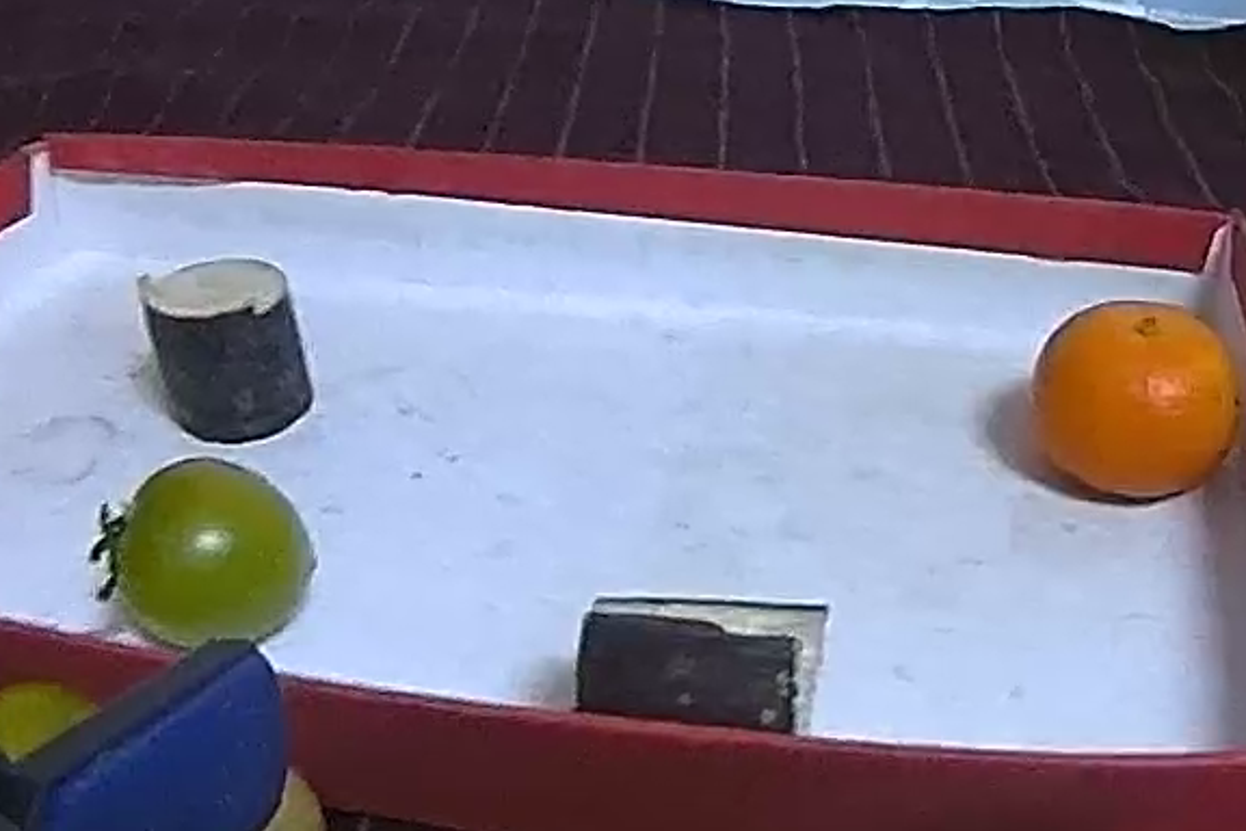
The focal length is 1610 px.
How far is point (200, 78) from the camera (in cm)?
54.7
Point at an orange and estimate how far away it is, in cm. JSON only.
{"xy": [1130, 386], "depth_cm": 30.4}
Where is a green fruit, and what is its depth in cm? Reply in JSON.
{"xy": [204, 552], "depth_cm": 25.2}
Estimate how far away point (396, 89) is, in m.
0.54
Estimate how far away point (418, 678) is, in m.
0.26
